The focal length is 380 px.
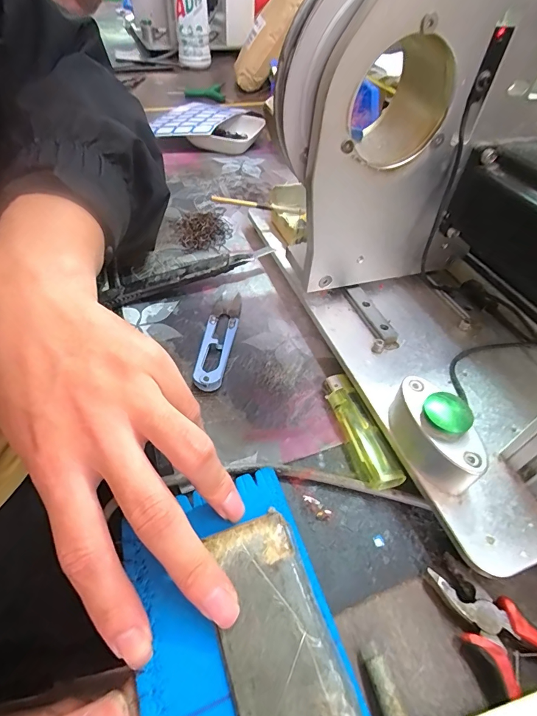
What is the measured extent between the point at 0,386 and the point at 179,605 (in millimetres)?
123

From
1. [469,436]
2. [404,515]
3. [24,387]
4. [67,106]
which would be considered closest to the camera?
[24,387]

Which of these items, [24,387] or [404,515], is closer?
[24,387]

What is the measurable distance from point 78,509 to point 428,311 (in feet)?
0.85

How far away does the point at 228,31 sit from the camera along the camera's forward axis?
82.5cm

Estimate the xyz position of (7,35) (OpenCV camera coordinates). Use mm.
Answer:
(-159, -196, 231)

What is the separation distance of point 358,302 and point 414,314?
0.144ft

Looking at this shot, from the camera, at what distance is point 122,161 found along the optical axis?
10.14 inches

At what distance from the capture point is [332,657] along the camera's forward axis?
0.15m

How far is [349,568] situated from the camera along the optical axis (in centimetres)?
18.6

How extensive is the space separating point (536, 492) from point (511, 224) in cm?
15.2

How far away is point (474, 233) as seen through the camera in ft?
0.82

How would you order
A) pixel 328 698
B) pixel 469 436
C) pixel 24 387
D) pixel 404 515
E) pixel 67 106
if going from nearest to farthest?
pixel 328 698, pixel 24 387, pixel 469 436, pixel 404 515, pixel 67 106

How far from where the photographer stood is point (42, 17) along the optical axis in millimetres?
246

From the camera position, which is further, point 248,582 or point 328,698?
point 248,582

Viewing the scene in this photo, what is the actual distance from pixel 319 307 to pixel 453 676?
8.50 inches

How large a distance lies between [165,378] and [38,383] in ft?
0.17

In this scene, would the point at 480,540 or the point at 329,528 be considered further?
the point at 329,528

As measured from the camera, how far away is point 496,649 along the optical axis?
158mm

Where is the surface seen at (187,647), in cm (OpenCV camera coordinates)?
(-3.3, 11.8, 15.5)

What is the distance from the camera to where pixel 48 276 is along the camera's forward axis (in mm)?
181

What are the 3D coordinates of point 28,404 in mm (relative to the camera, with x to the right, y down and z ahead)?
(-101, 20, 160)

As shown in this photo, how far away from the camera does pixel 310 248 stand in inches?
9.96
